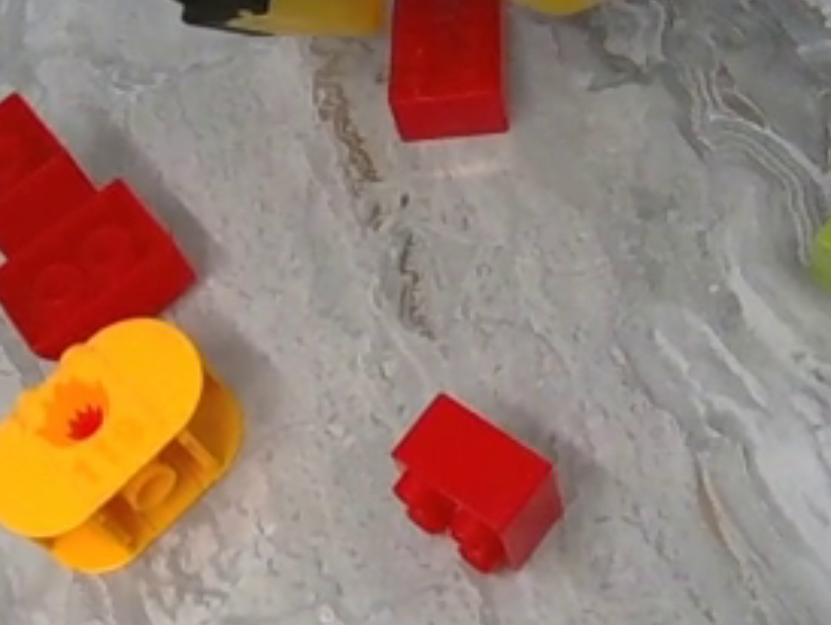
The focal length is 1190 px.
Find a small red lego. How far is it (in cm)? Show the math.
Pixel: (474, 480)
Opposite edges: (403, 433), (545, 538)
Size in the image = √((545 - 403)² + (538 - 433)²) = 177 px
Physical size ≈ 4.1 cm
Depth = focal length × physical size / size in the image = 1190 × 4.1 / 177 = 27.6 cm
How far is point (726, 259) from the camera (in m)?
0.304
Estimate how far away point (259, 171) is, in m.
0.354
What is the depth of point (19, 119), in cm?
32.9
